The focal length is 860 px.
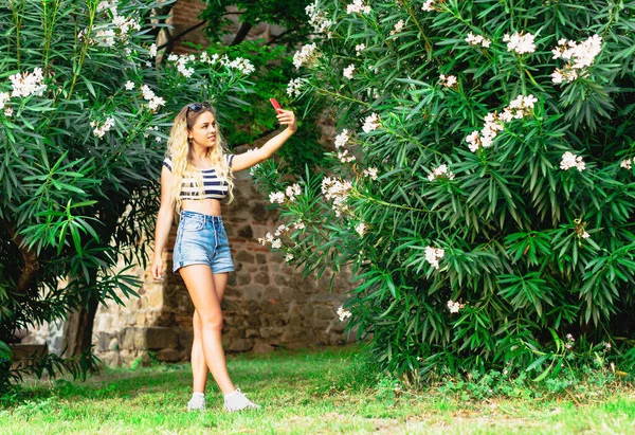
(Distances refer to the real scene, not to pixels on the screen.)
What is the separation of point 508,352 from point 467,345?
331 millimetres

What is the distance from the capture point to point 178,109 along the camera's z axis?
23.1 feet

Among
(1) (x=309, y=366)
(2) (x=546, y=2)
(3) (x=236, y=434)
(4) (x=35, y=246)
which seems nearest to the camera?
(3) (x=236, y=434)

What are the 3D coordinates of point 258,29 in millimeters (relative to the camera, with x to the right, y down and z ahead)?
(-872, -2796, 12727)

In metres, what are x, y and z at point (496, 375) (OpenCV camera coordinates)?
(1.14, 1.00, 5.46)

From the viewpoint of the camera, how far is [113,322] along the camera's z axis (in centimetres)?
1230

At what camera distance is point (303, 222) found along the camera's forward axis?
21.0 feet

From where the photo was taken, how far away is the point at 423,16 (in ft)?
18.6

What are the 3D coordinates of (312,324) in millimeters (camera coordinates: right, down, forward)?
(-73, 1639, 13148)

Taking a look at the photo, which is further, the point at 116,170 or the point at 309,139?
the point at 309,139

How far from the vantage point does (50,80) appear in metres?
5.83

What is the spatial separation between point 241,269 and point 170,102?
5.67 m

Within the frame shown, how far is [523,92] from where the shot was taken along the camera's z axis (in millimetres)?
5094

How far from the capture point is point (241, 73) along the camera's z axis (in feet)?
23.1

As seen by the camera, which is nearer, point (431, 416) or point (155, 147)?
point (431, 416)

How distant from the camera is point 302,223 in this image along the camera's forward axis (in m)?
6.37

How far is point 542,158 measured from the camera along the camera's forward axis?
4957 millimetres

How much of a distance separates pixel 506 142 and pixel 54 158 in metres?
3.07

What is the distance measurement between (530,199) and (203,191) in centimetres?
207

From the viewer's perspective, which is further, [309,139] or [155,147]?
[309,139]

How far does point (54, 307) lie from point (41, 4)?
2379 mm

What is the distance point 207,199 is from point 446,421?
6.77ft

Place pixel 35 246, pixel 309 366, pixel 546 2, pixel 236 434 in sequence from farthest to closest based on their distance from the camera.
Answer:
pixel 309 366 > pixel 35 246 > pixel 546 2 > pixel 236 434
